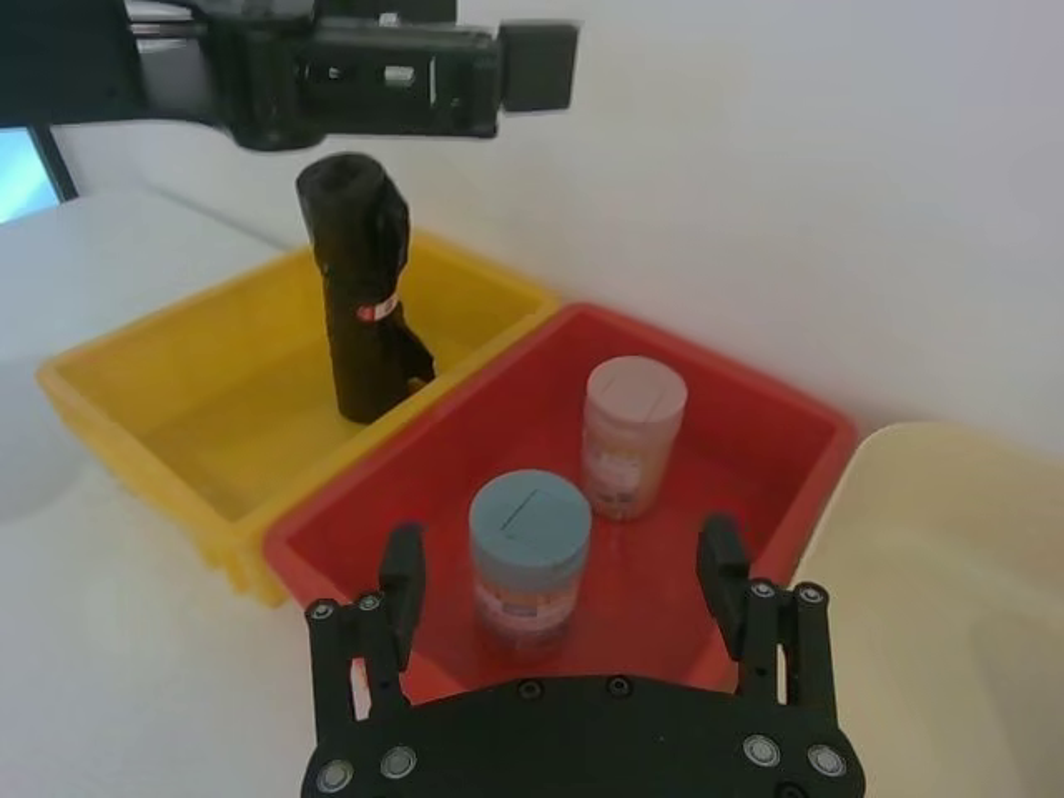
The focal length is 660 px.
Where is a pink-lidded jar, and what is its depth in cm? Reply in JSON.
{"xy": [637, 398], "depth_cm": 32.3}
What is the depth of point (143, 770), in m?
0.27
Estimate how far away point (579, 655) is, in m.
0.31
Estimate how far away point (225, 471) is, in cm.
38.7
